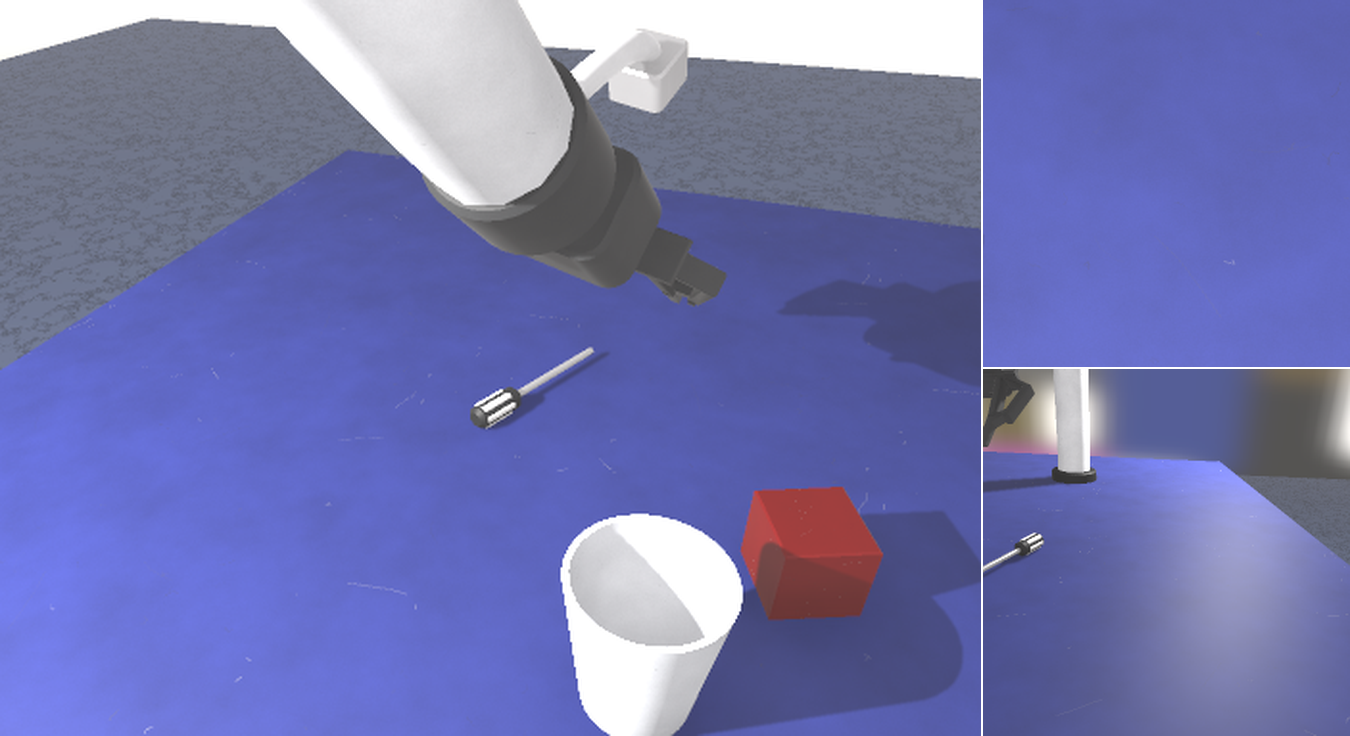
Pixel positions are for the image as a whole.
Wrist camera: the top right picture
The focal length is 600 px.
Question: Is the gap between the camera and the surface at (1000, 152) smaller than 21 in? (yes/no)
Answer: yes

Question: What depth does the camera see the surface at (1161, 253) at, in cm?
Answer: Its depth is about 24 cm.

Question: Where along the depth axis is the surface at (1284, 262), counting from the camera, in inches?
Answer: Around 10 in.

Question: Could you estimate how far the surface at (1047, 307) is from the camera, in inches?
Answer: Around 9 in.

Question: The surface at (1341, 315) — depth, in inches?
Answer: The camera is 9 in from the surface at (1341, 315).

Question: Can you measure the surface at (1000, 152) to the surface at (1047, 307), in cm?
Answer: It's about 7 cm.

